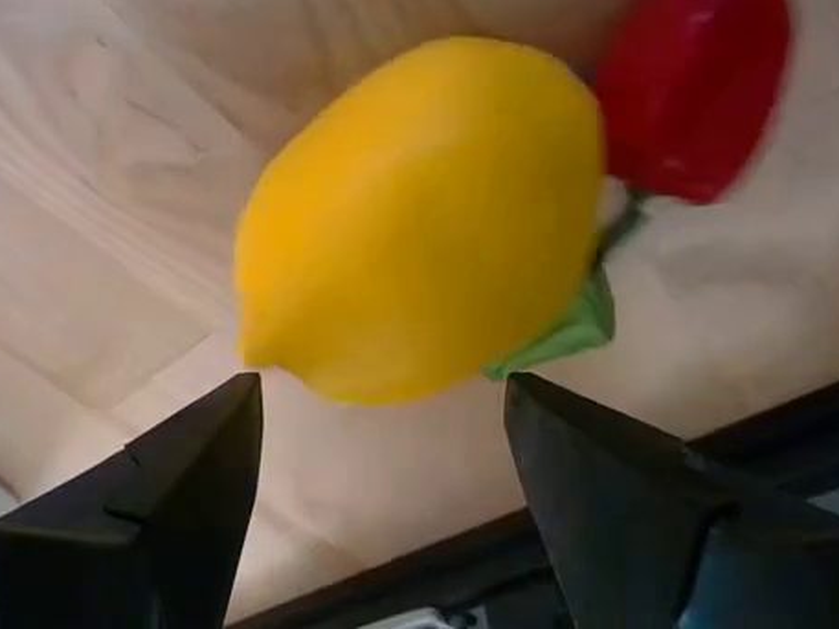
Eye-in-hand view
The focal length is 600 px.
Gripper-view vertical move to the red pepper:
up
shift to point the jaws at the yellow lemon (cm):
0.2 to the right / 3.6 up
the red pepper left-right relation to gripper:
right
